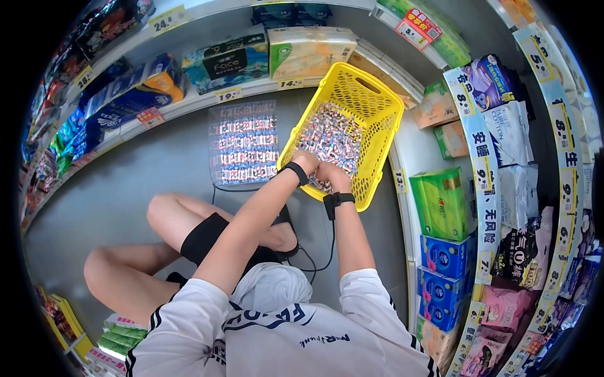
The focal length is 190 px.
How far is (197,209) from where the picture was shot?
47.4cm

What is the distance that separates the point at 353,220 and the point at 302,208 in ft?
1.328

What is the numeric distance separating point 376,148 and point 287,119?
0.408 metres

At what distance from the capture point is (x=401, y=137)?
0.733 meters

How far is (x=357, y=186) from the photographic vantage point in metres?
0.675

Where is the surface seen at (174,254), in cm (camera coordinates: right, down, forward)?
(-43.3, 18.4, 47.4)

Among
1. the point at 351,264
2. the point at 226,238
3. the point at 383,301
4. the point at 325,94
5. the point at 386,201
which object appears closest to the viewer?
the point at 226,238

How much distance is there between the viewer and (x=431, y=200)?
65.2cm

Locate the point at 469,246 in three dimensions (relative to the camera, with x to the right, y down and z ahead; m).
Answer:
(0.597, 0.192, 0.541)

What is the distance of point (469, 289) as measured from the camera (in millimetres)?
575

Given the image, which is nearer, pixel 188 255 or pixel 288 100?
pixel 188 255

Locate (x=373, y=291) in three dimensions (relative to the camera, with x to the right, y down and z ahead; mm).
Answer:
(113, 178, 320)

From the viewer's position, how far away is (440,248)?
2.095 ft

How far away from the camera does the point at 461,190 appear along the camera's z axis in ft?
1.773

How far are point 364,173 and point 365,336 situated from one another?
52.6 centimetres

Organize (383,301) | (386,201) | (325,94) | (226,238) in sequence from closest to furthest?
1. (226,238)
2. (383,301)
3. (325,94)
4. (386,201)

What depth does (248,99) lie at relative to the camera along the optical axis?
2.295ft

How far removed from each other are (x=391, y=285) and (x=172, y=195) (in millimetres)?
1079

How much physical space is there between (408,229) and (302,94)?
743 mm

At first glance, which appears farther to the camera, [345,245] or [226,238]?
[345,245]

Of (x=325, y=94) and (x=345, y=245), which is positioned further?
(x=325, y=94)

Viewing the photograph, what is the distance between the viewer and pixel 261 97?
0.707 m

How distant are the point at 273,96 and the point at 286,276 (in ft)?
2.249
